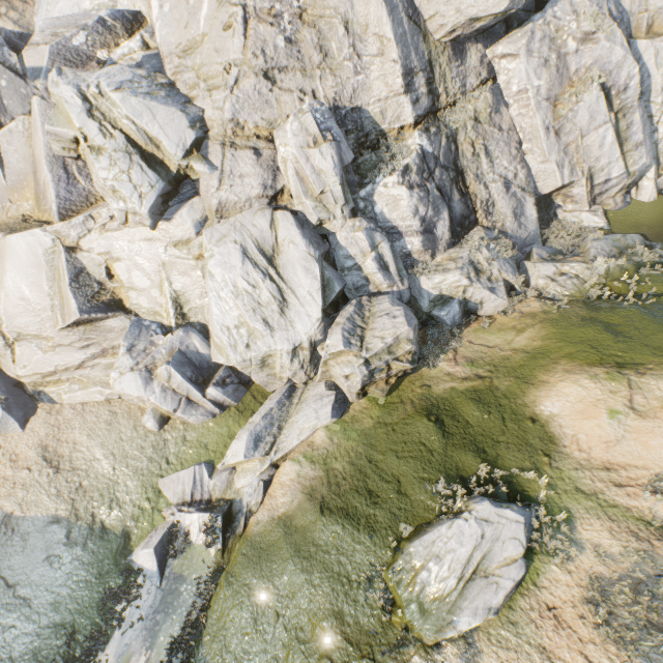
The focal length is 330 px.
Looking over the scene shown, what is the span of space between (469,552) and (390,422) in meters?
4.21

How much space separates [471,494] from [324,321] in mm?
7008

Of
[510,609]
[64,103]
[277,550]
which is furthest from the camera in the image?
[64,103]

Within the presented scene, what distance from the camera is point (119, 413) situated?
13.8 metres

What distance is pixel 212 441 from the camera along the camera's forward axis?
12.8 metres

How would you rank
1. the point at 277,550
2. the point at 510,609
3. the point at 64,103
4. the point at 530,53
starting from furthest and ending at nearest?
the point at 530,53 > the point at 64,103 > the point at 277,550 > the point at 510,609

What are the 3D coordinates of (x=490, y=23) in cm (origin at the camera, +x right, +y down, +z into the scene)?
(580, -1125, 1210)

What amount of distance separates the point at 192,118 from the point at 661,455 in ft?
58.9

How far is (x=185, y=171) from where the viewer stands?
1294 centimetres

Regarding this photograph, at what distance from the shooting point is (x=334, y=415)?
1177cm

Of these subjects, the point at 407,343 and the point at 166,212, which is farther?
the point at 166,212

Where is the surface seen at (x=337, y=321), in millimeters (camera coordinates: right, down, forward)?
(205, -354, 11938)

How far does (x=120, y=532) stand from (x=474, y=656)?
11.3 meters

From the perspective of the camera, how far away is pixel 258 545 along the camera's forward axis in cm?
1002

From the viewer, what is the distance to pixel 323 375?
12.6 meters

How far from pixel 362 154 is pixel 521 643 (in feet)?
50.1

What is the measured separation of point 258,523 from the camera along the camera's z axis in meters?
10.5

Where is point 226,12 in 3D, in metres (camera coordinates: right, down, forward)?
(-3.89, -11.78, 12.26)

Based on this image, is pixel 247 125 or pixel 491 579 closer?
pixel 491 579

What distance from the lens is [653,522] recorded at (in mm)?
7660

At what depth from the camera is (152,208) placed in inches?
502

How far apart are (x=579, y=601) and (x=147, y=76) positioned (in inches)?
822

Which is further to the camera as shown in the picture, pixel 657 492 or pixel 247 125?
pixel 247 125
